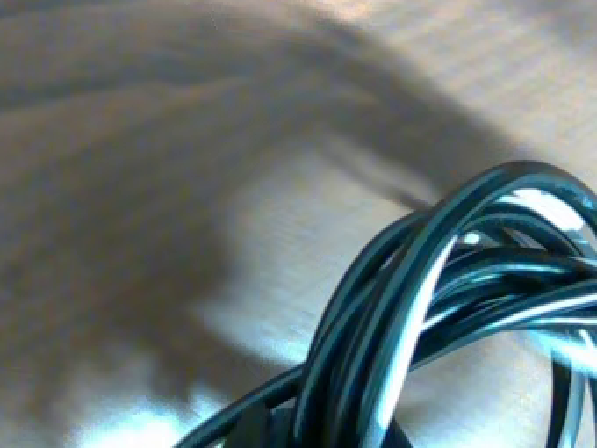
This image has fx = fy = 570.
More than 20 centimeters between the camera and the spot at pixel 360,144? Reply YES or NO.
NO
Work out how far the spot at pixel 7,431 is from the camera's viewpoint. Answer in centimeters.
Depth: 11.8 centimeters.
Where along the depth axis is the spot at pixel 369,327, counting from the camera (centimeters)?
About 7.5 centimeters.
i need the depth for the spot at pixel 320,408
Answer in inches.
Depth: 3.1 inches.
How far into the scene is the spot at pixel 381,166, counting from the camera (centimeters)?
I'd say 14.4 centimeters.
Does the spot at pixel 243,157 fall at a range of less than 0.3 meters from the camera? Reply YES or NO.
YES
